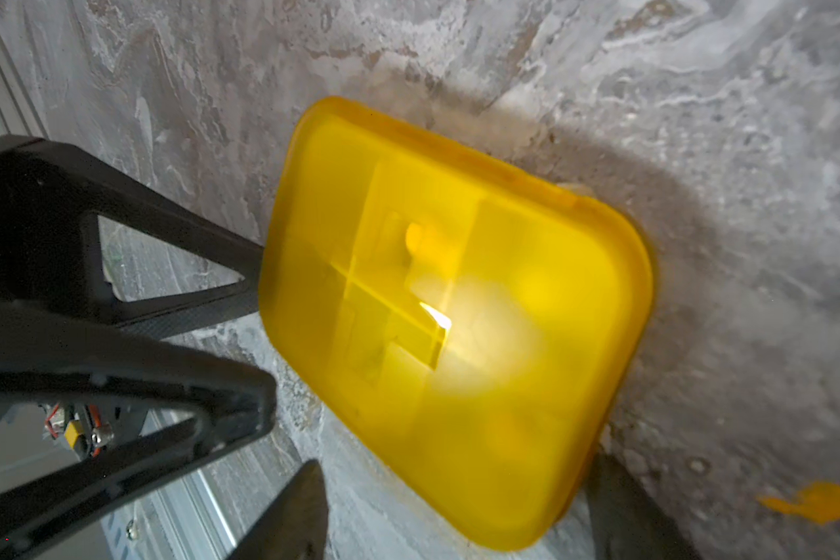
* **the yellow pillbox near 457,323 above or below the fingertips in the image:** Above.
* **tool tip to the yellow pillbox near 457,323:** 3.4 centimetres.
